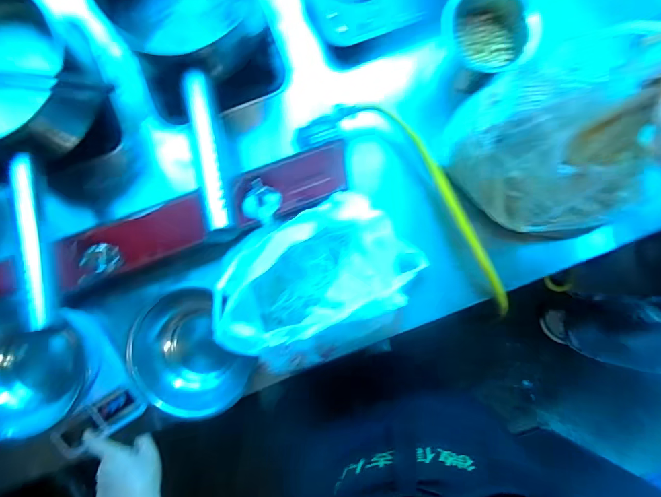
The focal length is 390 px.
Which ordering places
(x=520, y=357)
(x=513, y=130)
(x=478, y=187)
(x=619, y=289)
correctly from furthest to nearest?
(x=520, y=357) → (x=619, y=289) → (x=478, y=187) → (x=513, y=130)

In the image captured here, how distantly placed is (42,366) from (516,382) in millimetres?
1461

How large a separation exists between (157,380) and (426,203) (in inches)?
20.19

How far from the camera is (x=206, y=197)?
38.6 cm

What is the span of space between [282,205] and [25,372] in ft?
1.46

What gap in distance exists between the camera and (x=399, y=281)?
58.0cm

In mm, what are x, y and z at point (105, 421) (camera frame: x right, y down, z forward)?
(-341, 262, 556)

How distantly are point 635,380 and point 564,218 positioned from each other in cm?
111.6

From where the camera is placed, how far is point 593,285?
120.7 centimetres

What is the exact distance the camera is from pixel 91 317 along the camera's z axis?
21.52 inches

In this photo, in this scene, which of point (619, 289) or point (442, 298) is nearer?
point (442, 298)

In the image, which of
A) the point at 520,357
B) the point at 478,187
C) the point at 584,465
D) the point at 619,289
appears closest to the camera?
the point at 478,187

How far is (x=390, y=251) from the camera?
1.809ft

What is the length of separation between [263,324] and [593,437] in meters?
1.41

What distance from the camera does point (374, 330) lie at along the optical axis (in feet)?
1.97

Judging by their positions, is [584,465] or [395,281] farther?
[584,465]

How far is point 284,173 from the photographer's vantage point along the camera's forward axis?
567 mm

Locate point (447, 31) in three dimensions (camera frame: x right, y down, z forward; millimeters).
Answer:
(168, -310, 595)

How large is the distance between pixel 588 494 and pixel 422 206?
84.3 centimetres

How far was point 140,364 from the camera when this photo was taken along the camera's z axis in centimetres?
54.1

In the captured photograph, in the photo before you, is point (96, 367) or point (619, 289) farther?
point (619, 289)

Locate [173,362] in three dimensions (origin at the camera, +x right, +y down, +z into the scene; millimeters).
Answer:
(-240, 175, 571)

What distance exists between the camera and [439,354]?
1418mm
